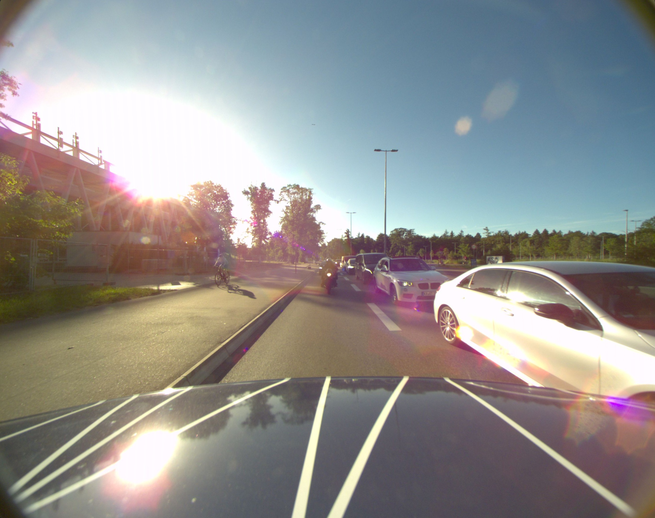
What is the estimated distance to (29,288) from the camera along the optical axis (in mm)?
7805

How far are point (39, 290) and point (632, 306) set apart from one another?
1655 cm

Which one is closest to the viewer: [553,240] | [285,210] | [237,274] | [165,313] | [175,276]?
[165,313]

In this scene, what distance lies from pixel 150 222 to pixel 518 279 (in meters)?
90.4

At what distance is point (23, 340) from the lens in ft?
14.0

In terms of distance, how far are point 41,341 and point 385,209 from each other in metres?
22.7

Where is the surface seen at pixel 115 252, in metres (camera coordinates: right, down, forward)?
(-20.60, -0.84, 22.21)

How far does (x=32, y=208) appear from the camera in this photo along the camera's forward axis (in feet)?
33.3

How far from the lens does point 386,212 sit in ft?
75.3

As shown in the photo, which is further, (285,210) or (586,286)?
(285,210)

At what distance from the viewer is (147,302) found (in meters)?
7.91

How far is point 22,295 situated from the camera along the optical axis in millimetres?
7697

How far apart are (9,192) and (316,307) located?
459 inches

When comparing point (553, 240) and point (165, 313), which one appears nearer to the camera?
point (165, 313)

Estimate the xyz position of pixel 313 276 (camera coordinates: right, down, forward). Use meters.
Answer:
(-1.55, 1.46, 23.36)

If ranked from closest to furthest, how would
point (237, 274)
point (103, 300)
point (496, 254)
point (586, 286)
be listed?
1. point (586, 286)
2. point (103, 300)
3. point (237, 274)
4. point (496, 254)

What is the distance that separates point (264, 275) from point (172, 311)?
14.4 m

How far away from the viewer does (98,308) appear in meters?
6.84

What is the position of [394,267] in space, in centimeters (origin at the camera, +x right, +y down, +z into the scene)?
(237, 21, 831)

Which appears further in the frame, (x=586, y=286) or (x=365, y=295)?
(x=365, y=295)

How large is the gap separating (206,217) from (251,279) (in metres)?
37.6

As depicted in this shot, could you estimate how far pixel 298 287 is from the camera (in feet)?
41.6

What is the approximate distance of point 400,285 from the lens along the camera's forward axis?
6911mm
